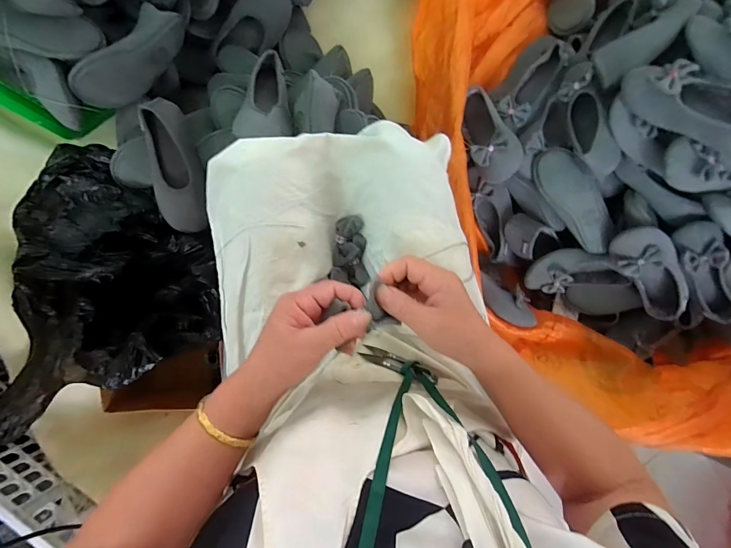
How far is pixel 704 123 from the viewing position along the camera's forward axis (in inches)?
21.72

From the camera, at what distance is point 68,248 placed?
0.659m

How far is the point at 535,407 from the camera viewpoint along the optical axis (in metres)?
0.323

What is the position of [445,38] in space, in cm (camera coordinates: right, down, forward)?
(17.5, -50.7, 77.5)

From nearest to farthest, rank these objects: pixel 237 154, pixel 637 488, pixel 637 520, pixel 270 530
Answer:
pixel 270 530
pixel 637 520
pixel 637 488
pixel 237 154

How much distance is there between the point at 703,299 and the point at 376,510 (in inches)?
34.45

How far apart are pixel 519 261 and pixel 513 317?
0.463 feet

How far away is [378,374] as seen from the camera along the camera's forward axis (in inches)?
16.34

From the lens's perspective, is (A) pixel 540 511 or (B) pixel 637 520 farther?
(B) pixel 637 520

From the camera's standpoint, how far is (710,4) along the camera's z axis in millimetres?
722

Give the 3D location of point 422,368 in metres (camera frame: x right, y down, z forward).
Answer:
(0.070, 0.114, 0.427)

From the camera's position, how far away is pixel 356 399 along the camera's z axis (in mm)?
343

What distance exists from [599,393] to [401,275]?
0.707 m

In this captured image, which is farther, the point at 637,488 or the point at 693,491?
the point at 693,491

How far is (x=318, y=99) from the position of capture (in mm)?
620

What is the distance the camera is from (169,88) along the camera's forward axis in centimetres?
77.0

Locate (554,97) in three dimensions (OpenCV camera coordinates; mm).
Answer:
(400, -371, 739)

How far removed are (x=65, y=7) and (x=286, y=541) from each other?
845 millimetres

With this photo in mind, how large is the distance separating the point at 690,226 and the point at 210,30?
1069mm

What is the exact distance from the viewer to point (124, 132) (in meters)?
0.766

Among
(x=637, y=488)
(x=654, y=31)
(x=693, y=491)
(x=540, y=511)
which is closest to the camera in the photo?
(x=540, y=511)

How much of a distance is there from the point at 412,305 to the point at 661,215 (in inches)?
27.18
